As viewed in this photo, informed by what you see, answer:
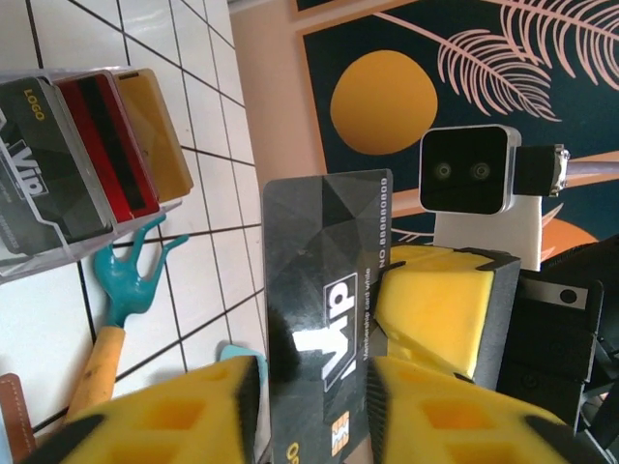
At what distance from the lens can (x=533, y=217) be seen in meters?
0.172

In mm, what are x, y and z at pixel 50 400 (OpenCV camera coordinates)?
(-160, 103, 235)

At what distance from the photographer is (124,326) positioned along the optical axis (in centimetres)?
29.7

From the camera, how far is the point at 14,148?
202 mm

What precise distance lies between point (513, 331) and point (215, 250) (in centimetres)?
36.7

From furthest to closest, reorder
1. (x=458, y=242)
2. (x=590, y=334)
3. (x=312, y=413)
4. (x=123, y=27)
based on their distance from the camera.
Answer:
(x=123, y=27) → (x=458, y=242) → (x=590, y=334) → (x=312, y=413)

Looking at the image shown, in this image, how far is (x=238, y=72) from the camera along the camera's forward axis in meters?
0.643

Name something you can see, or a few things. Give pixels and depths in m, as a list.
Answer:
- dark grey VIP credit card [324,290]: 0.093 m

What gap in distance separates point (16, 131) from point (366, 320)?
208 mm

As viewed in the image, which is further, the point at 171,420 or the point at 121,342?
the point at 121,342

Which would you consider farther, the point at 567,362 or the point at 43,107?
the point at 43,107

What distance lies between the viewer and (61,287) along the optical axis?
25.5 centimetres

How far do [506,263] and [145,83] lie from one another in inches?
9.60

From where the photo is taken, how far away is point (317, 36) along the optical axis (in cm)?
67.9

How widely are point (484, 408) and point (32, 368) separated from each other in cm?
25.8

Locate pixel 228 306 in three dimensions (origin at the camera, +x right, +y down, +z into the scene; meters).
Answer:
(-0.099, 0.091, 0.480)

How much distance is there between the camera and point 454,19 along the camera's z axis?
2.061 feet

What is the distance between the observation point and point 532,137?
608 millimetres
